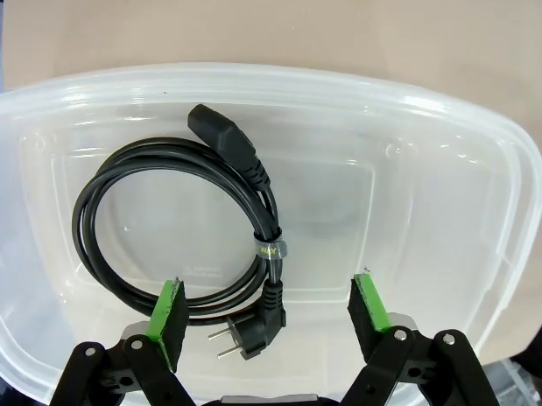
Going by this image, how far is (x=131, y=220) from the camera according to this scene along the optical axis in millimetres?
224

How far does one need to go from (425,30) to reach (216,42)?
144 mm

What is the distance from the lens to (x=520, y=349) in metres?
0.319

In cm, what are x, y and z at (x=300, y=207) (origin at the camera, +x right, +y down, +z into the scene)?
(2.1, 0.3, 22.5)

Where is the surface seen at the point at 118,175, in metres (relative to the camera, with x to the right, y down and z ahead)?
(-0.098, -0.018, 0.188)

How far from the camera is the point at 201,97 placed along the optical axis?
192 mm

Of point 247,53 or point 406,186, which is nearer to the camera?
point 247,53

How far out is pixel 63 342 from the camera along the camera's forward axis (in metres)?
0.214

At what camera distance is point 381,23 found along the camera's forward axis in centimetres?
18.1

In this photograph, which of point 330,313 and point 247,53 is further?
point 330,313

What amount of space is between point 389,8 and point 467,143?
0.118 m

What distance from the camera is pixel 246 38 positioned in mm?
185

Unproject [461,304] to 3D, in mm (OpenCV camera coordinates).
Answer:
(194, 102, 273)

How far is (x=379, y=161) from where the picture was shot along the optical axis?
0.213 meters

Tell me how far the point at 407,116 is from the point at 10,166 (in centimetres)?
29.7

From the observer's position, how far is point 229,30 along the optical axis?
7.20 inches

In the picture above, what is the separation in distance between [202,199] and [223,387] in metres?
0.228

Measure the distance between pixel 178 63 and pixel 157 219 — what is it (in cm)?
11.2

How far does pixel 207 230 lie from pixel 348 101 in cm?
13.5

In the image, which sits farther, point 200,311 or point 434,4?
point 200,311

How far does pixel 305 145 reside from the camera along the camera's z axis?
0.206 meters
